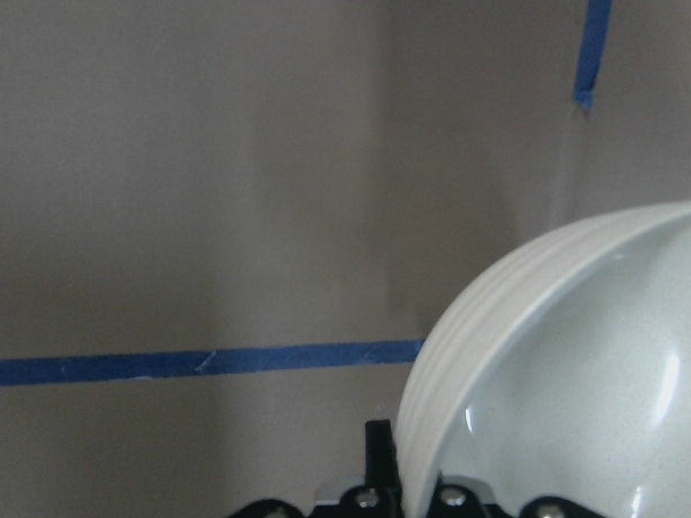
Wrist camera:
Could you work out the distance between the spot at [525, 14] and the spot at [163, 264] (inches)? Format: JSON

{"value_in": 6.1}

How much is the distance from the spot at [109, 515] to the spot at [411, 184] (inches)? Format: JSON

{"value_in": 6.8}

What's the range from the camera to the spot at [411, 184] (inches)? Format: JSON

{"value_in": 7.6}

Camera distance of the spot at [631, 414] (inches)? Format: JSON

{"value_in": 7.7}

